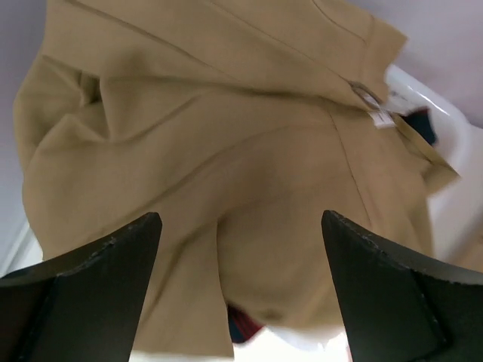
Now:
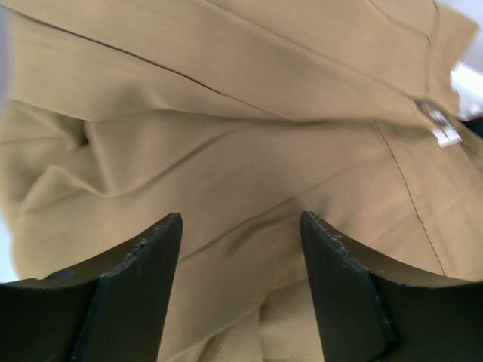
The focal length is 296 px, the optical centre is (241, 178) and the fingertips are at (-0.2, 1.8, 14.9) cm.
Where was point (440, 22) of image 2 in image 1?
[374, 30]
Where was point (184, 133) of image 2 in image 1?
[173, 93]
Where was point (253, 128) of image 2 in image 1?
[227, 93]
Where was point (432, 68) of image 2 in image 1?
[366, 63]
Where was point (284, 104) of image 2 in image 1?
[250, 75]
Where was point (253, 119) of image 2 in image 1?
[226, 85]
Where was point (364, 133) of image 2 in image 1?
[313, 107]
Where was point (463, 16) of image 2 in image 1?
[394, 29]
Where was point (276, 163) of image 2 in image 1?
[242, 118]
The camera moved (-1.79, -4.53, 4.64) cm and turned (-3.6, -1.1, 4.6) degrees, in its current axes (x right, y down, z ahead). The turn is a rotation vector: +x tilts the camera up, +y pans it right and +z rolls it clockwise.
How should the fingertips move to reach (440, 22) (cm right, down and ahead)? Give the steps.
Match in image 1: (374, 30)
Lens distortion: small
Corrected for the turn = (374, 30) rotated by (3.6, 1.1, -4.6) degrees = (372, -7)
Parallax in x = 372 - 440 = -68 px
Pixels from centre = 372 - 241 = 131 px
Depth = (focal length * move right - pixels from centre * move ahead) / parallax = (296 * (-1.79) - 131 * 4.64) / (-68) = (-529.84 - 607.84) / (-68) = -1137.68 / (-68) = 16.7 cm
Right of the camera ≈ 11.4 cm
Down from the camera ≈ -8.8 cm
Offset = (right, down, depth) - fingertips = (11.4, -8.8, 16.7) - (-0.2, 1.8, 14.9) = (11.6, -10.6, 1.8) cm
Is that point where the fingertips would close? no
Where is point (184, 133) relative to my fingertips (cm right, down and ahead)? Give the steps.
Match in image 1: (173, 93)
Lens distortion: small
Corrected for the turn = (173, 93) rotated by (3.6, 1.1, -4.6) degrees = (170, 79)
Parallax in y = 79 - 133 = -54 px
Pixels from centre = 79 - 178 = -99 px
Depth = (focal length * move down - pixels from centre * move ahead) / parallax = (296 * (-4.53) - (-99) * 4.64) / (-54) = (-1340.88 - (-459.36)) / (-54) = -881.52 / (-54) = 16.3 cm
Right of the camera = (x - centre x) * depth / focal length = (184 - 241) * 16.3 / 296 = -3.1 cm
Down from the camera = (y - centre y) * depth / focal length = (133 - 178) * 16.3 / 296 = -2.5 cm
Offset = (right, down, depth) - fingertips = (-3.1, -2.5, 16.3) - (-0.2, 1.8, 14.9) = (-2.9, -4.3, 1.4) cm
Is that point where the fingertips would close? no
